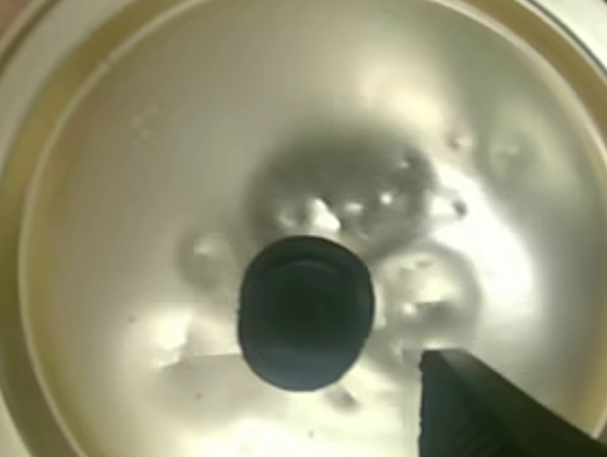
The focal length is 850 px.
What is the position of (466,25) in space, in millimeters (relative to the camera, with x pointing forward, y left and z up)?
(171, -33, 41)

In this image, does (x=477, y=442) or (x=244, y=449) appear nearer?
(x=477, y=442)

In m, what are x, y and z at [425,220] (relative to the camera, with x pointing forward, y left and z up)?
(0.174, -0.025, 0.002)

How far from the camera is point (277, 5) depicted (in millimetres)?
175

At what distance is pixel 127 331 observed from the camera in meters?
0.184

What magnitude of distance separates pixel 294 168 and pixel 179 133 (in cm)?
2.6

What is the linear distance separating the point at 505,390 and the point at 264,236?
0.083m

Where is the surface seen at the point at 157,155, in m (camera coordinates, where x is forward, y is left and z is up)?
(0.181, 0.031, 0.016)

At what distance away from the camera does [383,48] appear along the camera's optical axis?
17.3 centimetres

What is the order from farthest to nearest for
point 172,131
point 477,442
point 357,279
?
1. point 172,131
2. point 357,279
3. point 477,442

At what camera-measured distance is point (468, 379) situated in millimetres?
108

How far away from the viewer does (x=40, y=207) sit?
18.4 centimetres

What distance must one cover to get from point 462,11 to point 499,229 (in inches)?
1.76

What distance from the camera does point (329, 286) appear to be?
0.150m

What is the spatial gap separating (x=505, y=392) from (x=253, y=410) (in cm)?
8.8

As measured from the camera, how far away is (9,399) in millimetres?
187

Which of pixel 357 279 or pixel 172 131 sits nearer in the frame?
pixel 357 279

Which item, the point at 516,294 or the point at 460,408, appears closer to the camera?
the point at 460,408

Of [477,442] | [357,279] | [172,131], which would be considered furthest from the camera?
[172,131]

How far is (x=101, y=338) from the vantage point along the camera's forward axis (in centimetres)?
18.5

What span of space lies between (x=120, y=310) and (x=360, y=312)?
59mm

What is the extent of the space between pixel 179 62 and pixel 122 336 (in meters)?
0.061

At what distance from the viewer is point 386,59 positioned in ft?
0.567
